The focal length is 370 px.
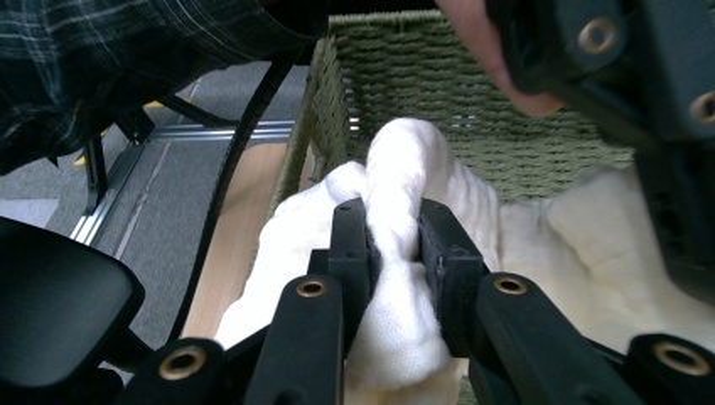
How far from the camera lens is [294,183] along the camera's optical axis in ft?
0.633

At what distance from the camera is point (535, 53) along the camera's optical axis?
0.072 metres

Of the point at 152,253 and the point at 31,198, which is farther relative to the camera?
the point at 31,198

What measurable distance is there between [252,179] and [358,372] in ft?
0.930

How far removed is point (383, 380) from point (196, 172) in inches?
50.27

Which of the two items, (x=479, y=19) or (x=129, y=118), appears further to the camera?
(x=129, y=118)

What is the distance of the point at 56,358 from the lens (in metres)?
0.236

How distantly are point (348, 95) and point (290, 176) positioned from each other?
0.143 metres

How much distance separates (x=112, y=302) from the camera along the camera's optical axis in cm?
25.8

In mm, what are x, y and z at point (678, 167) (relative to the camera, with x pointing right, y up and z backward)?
(62, 7, -70)

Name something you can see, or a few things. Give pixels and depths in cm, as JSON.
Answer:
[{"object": "cloth", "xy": [397, 220], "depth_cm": 9.2}]

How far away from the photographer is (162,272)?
1033 millimetres

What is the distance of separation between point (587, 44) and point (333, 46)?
0.228m

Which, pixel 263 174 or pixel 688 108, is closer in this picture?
pixel 688 108

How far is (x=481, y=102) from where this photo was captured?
298mm

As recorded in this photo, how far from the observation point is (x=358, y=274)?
75 millimetres

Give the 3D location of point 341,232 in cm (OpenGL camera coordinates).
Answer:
(-0.4, -0.7, -8.6)

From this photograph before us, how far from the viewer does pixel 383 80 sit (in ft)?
0.955
